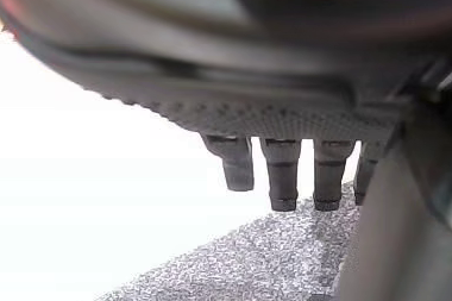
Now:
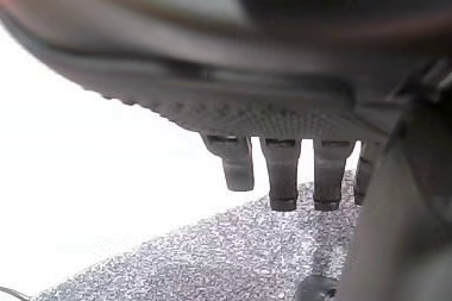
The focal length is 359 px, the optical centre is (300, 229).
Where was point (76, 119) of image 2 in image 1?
[67, 156]
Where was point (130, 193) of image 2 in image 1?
[124, 226]
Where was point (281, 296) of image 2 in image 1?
out of view
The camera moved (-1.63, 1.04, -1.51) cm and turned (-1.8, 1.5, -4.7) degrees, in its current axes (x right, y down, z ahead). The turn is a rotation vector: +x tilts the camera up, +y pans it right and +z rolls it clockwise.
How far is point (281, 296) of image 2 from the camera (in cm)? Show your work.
Same point in image 1: out of view, so can't triangulate
Depth ≈ 51.9 cm
